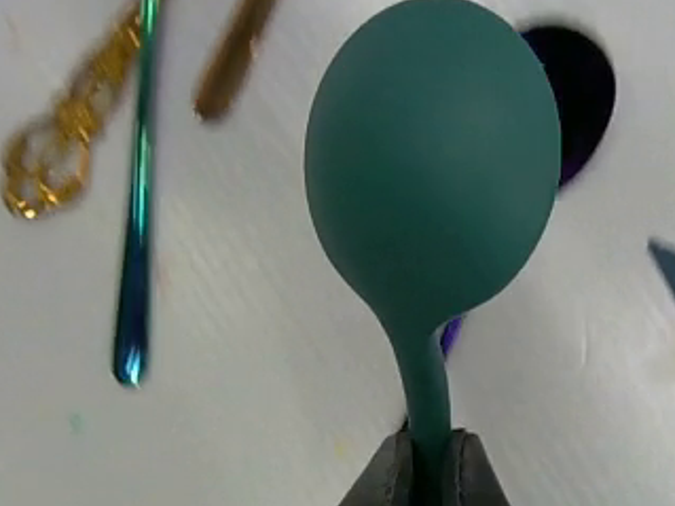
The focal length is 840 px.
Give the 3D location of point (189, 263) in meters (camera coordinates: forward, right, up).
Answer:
(0.261, -0.043, -0.004)

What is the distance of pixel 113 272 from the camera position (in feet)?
0.868

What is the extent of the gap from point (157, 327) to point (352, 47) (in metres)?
0.159

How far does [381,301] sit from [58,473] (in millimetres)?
186

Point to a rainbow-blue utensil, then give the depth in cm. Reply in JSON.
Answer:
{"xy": [134, 253], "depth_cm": 26.3}

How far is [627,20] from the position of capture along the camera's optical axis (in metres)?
0.236

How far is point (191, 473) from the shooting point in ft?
0.869

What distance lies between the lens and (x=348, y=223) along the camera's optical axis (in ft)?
0.399

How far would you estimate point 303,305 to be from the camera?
0.256 meters

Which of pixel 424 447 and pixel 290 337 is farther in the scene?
pixel 290 337

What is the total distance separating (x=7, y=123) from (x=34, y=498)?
0.115 metres

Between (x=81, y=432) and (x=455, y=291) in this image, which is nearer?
(x=455, y=291)

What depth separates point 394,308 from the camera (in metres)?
0.124

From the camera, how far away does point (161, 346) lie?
264 millimetres

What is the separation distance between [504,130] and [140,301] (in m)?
0.172

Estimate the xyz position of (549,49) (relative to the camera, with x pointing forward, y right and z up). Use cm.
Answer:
(24.0, 6.1, 5.8)

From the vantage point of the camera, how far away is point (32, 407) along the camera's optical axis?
0.891ft

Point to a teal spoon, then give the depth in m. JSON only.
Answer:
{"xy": [430, 168], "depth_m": 0.115}

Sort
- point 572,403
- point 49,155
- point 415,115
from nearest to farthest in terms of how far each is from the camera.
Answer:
point 415,115 → point 572,403 → point 49,155
